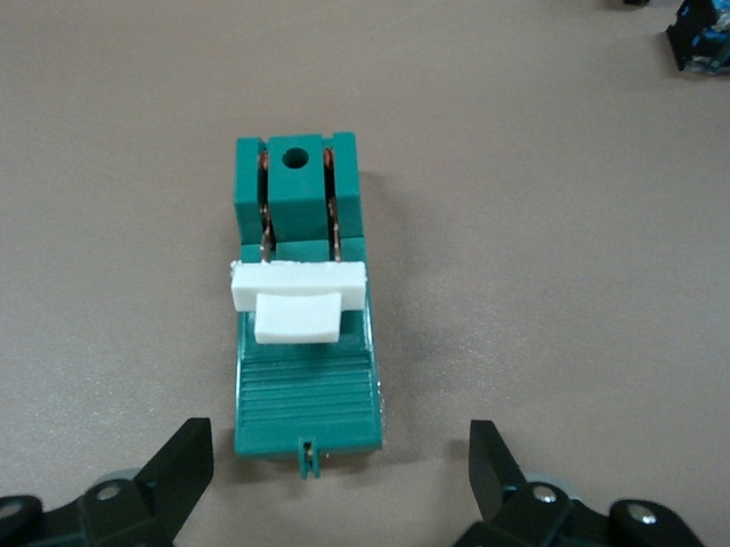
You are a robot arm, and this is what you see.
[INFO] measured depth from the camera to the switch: 13 cm
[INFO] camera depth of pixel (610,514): 10 cm
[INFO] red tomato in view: no
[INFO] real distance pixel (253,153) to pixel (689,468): 19 cm
